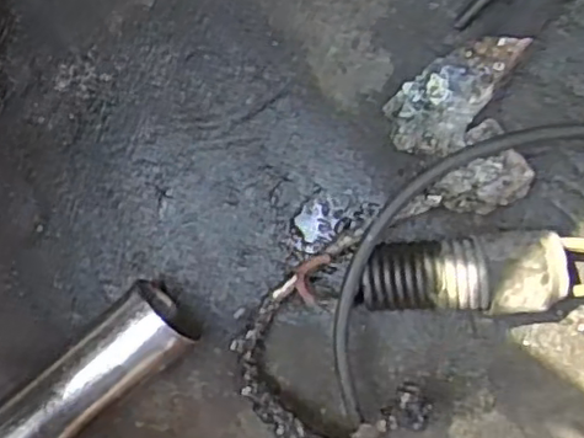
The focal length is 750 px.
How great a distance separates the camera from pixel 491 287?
284mm

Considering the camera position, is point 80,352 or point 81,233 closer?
point 80,352

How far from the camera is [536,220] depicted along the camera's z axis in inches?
12.33

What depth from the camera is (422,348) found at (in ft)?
1.029

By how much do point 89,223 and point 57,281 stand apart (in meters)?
0.029

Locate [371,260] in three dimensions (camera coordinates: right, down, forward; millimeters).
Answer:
(31, 16, 292)

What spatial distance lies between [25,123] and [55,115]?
1.5 centimetres

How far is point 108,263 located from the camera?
12.77 inches

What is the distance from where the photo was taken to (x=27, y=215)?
32.9 centimetres

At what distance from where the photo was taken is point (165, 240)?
323mm

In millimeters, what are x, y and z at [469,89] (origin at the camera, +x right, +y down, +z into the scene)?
(69, -51, 296)

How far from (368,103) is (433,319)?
0.309 ft

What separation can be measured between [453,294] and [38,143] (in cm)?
19.0

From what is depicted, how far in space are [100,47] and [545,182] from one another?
7.83 inches

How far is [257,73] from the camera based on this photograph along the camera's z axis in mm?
323

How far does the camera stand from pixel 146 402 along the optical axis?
32.2cm

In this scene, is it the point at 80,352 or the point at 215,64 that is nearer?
the point at 80,352

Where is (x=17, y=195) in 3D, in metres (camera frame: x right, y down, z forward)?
(-0.123, -0.011, 0.329)

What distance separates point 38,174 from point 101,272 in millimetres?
53

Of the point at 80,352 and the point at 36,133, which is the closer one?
the point at 80,352

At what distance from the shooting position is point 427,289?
28.9cm
